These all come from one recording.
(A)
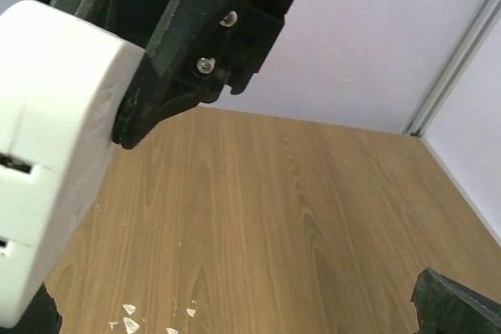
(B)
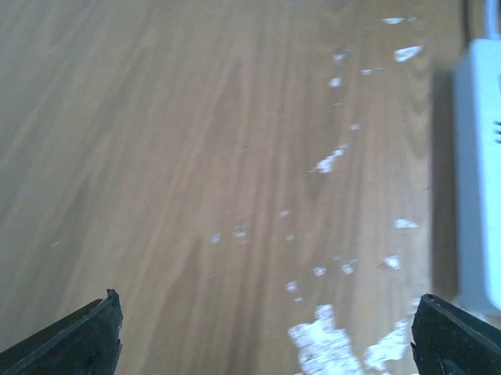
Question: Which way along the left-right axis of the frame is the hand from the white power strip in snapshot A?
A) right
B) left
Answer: A

